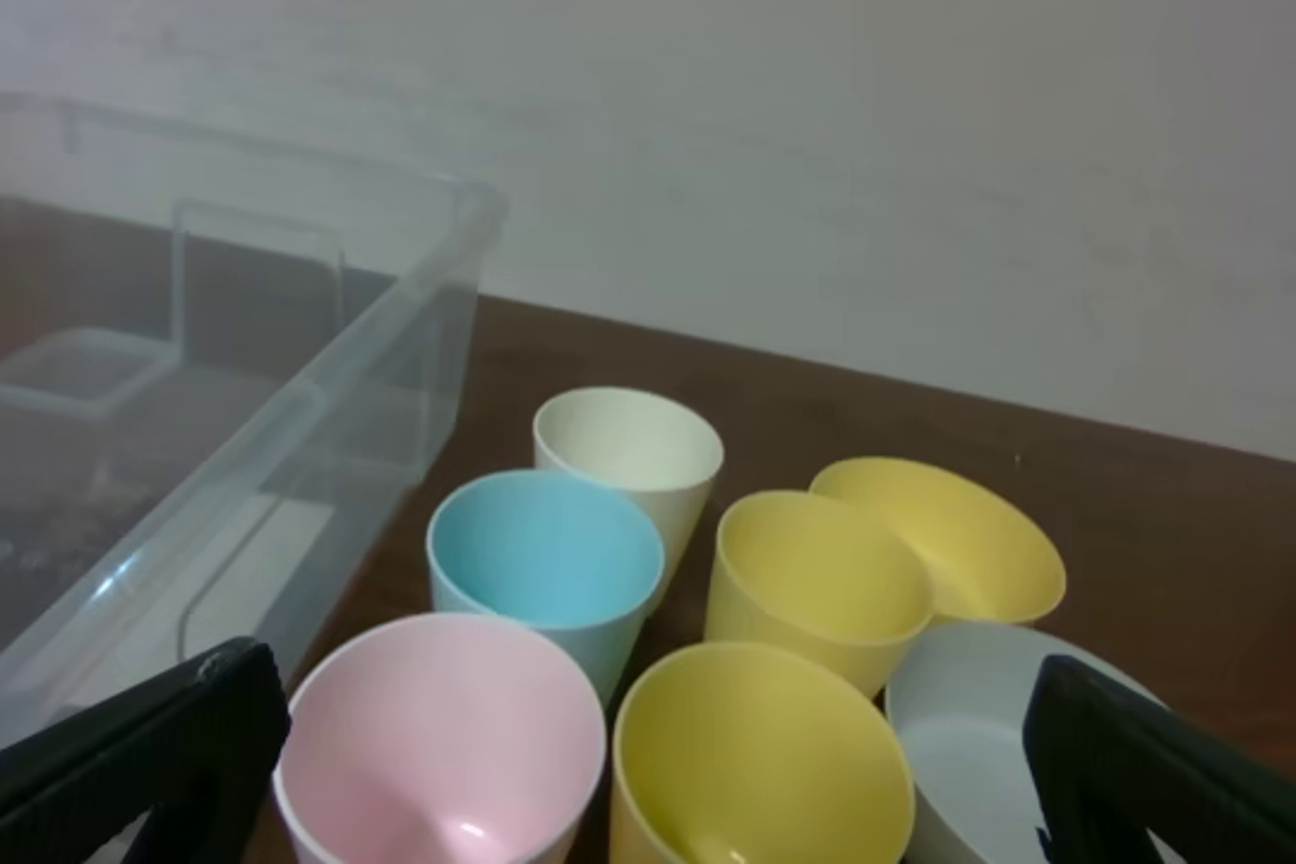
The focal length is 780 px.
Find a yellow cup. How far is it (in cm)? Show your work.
Position in the image: (990, 553)
Edge pixels: (873, 459), (1038, 617)
Size in the image = sqrt((1038 - 873)^2 + (617 - 459)^2) = 228 px
Actual size: about 10.7 cm
Distance from the camera = focal length * actual size / size in the image = 780 * 10.7 / 228 = 36.6 cm
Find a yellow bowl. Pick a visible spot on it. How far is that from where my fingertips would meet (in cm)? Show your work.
Where the fingertips would meet: at (641, 714), depth: about 9.5 cm
Yellow bowl: at (819, 586), depth: about 31.2 cm
Ahead = object depth - fingertip depth = 31.2 - 9.5 = 21.7 cm
Right of the fingertips: about 7.1 cm
Down from the fingertips: about 2.8 cm
Total distance = sqrt(ahead^2 + right^2 + down^2) = sqrt(21.7^2 + 7.1^2 + 2.8^2) = 23.0 cm
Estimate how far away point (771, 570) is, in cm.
31.0
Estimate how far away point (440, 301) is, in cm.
32.2
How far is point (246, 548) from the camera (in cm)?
22.5
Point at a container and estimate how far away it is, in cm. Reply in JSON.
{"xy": [178, 291], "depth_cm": 43.6}
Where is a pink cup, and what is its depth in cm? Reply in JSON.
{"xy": [445, 752], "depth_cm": 23.6}
